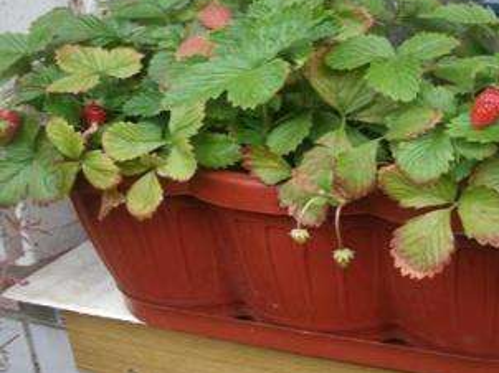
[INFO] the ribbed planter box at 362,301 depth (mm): 1079
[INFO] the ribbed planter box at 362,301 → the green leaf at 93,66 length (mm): 298
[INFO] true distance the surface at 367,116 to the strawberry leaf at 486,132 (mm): 118
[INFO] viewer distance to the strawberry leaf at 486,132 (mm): 957
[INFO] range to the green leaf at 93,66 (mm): 1105
